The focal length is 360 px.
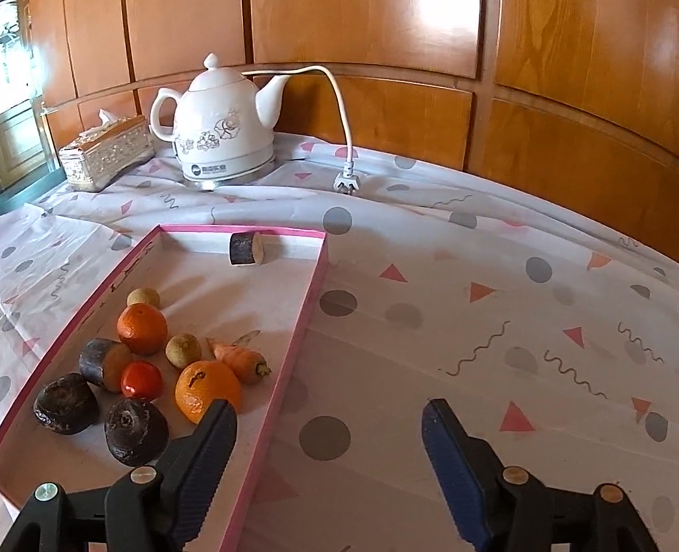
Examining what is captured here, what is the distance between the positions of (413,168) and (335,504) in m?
0.429

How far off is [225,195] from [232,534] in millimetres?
407

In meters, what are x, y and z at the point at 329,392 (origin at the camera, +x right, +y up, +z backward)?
(-0.006, -0.076, -0.225)

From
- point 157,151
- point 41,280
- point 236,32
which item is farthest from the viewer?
point 157,151

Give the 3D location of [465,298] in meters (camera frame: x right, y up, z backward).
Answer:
(0.114, -0.019, -0.307)

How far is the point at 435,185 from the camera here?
0.464m

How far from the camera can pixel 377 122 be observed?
49.4cm

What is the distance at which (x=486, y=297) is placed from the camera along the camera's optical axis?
0.309 meters

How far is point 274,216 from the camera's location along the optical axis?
38.4 centimetres

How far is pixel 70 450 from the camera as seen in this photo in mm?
169

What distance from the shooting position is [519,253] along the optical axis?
344 mm

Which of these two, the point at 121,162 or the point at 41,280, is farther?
the point at 121,162

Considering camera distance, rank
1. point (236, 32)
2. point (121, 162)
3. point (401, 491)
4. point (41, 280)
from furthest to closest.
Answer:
point (121, 162) → point (236, 32) → point (41, 280) → point (401, 491)

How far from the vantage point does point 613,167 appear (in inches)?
13.82

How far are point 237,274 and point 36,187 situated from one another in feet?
2.527

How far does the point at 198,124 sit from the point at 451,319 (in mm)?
402

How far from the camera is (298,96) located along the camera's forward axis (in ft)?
1.720

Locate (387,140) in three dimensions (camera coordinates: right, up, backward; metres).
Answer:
(0.072, 0.203, -0.502)

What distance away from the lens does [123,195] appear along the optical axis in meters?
0.478

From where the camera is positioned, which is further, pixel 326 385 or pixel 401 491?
pixel 326 385

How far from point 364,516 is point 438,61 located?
49.4 centimetres

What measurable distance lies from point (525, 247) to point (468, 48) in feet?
0.873

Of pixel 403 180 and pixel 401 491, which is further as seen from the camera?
pixel 403 180
